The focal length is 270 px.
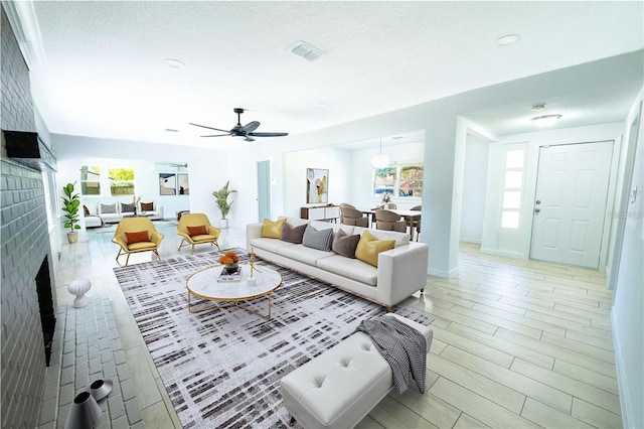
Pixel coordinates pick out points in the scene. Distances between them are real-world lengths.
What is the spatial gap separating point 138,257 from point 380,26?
17.5 ft

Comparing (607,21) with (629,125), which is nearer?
(607,21)

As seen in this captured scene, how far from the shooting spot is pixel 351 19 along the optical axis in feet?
6.67

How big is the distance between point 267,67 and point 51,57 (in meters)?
2.04

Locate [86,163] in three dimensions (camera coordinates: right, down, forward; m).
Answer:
(-8.25, -1.78, 9.29)

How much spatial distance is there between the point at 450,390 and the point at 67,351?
297 centimetres

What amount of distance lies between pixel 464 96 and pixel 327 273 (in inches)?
117

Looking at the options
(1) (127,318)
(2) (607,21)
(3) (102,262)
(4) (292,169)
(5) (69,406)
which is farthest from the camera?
(4) (292,169)

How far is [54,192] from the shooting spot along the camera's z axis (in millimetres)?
5730

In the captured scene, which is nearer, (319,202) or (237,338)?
(237,338)

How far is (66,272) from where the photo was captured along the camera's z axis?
4152mm

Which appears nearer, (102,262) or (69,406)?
(69,406)

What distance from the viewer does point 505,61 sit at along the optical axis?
8.87 ft

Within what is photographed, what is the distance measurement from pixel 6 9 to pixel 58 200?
5898mm

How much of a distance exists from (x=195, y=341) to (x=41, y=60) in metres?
3.09

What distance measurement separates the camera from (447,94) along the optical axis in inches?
143

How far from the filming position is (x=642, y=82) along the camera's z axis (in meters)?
2.55

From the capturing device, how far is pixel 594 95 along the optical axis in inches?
114

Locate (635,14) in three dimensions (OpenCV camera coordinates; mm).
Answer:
(2302, -1467, 1951)

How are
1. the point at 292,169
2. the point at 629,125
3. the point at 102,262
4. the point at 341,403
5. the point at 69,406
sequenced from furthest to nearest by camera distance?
the point at 292,169, the point at 102,262, the point at 629,125, the point at 69,406, the point at 341,403

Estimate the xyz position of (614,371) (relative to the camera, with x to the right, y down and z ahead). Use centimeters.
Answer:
(223, 120, 203)

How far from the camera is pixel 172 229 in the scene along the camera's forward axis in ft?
27.2

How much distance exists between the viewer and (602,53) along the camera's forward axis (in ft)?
8.30
